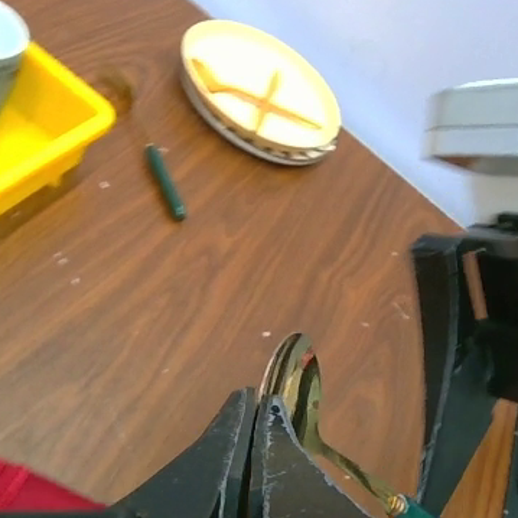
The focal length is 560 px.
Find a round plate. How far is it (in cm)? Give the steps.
Location: (257, 91)
Edge pixels: (180, 41), (335, 145)
Size in pixels = √((335 - 180)² + (145 - 41)²) = 187 px
Real size ≈ 20.4 cm
Depth = focal length × real size / size in pixels = 560 × 20.4 / 187 = 61.1 cm
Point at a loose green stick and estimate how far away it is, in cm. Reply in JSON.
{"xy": [163, 182], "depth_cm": 51.8}
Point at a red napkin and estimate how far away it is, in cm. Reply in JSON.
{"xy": [19, 488], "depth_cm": 32.3}
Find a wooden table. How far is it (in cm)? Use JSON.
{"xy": [149, 322], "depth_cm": 44.7}
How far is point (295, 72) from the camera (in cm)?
71.1
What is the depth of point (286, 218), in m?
0.597
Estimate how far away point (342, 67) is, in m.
0.766
